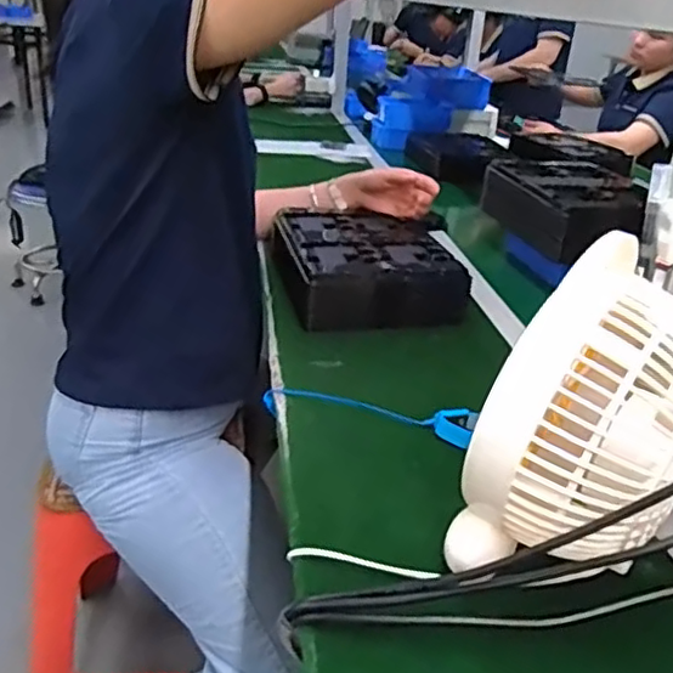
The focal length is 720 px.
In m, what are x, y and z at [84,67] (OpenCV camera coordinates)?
(-0.278, -0.298, 0.801)

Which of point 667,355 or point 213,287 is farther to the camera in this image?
point 213,287

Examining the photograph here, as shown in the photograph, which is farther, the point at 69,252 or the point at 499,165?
the point at 499,165

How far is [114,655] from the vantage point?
146.9cm

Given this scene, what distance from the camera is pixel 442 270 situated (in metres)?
0.929

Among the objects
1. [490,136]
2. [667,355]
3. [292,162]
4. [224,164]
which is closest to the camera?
[667,355]

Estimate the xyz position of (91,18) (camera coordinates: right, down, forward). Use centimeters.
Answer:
(-26.5, -34.5, 78.4)

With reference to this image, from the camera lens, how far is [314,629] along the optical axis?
493 mm

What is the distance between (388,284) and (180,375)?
291mm

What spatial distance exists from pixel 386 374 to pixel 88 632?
102.5 cm

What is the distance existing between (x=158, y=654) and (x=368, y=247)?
36.88 inches

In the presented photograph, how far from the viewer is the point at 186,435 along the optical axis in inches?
38.04

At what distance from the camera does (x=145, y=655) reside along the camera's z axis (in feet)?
4.737

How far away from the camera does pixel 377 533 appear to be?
581 mm

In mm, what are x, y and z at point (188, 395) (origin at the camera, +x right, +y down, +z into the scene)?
(-191, 76, 952)

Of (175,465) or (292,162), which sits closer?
(175,465)

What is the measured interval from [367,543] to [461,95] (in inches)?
72.33

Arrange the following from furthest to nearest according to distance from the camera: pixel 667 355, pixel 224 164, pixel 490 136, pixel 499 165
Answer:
pixel 490 136 → pixel 499 165 → pixel 224 164 → pixel 667 355

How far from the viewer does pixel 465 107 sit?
215.6 cm

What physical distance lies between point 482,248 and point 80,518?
2146 mm

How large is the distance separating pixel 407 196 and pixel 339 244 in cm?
18.3

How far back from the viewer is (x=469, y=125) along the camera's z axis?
2.214 meters

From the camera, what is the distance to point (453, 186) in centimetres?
178.7
